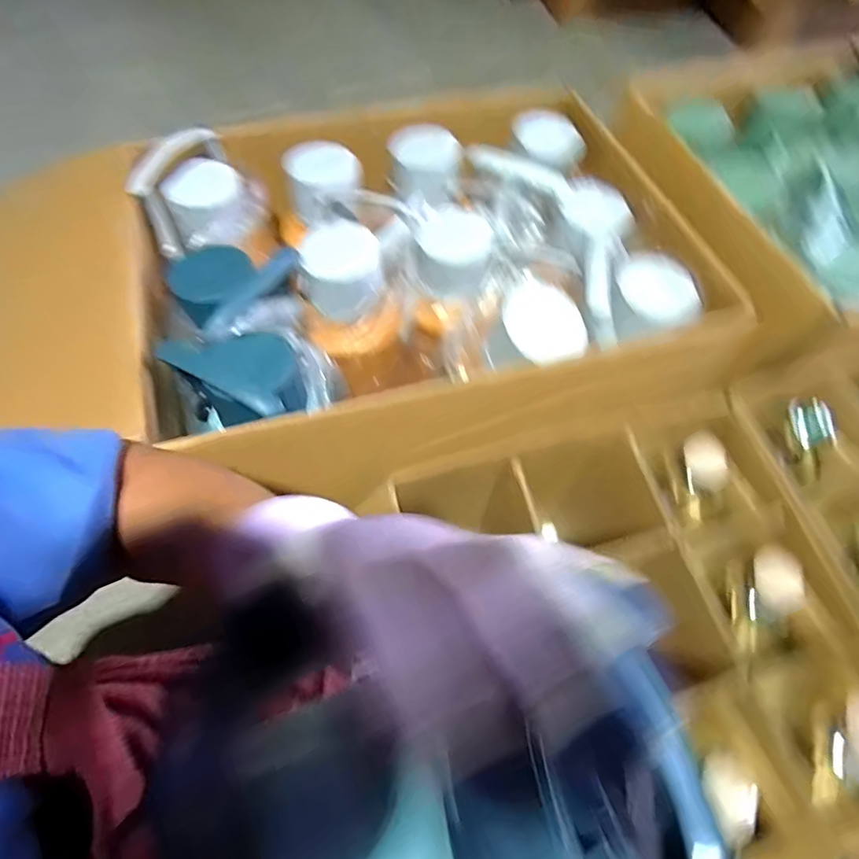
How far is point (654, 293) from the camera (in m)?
0.629
